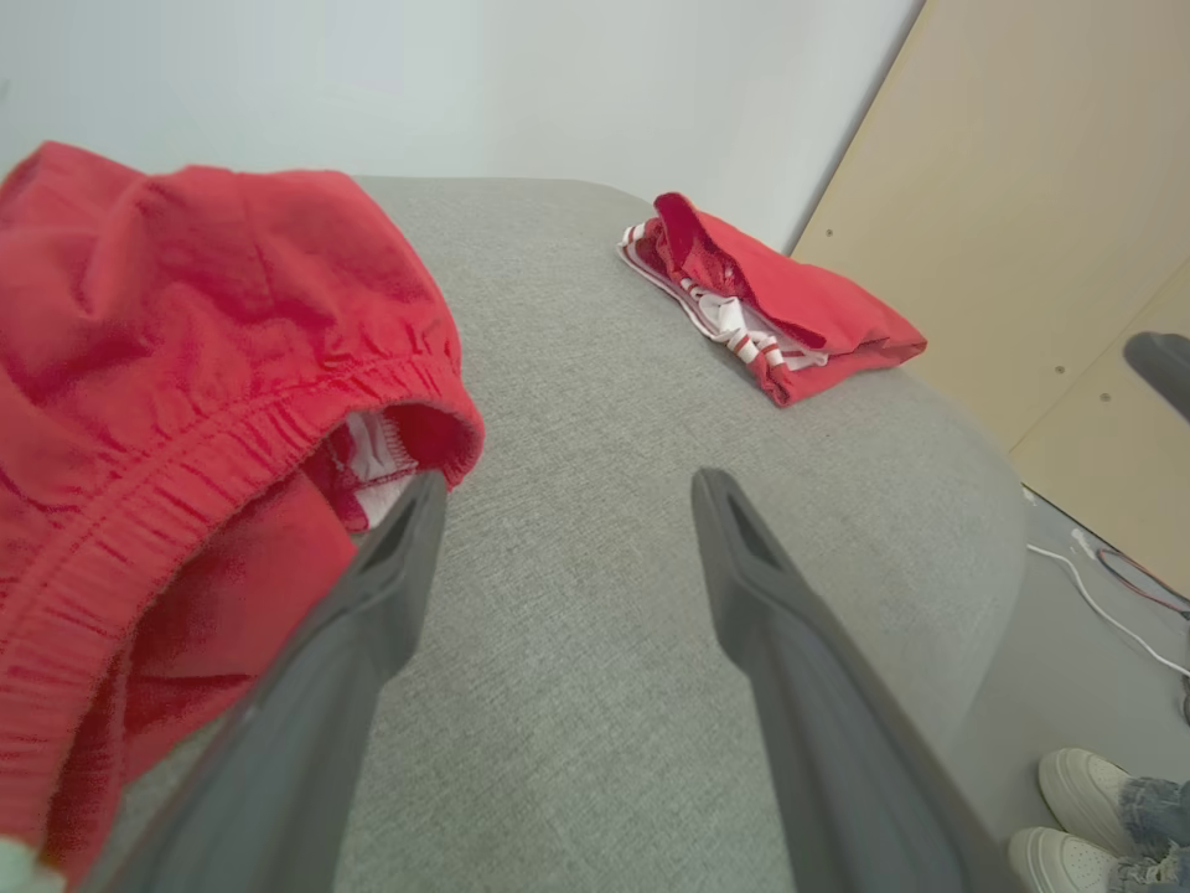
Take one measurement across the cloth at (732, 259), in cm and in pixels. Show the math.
Real size ≈ 16.5 cm
Edges: (663, 195), (853, 373)
Apparent size = √((853 − 663)² + (373 − 195)²) = 260 px
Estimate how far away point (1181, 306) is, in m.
0.956
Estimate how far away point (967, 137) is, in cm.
102.6
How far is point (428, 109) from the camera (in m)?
0.599
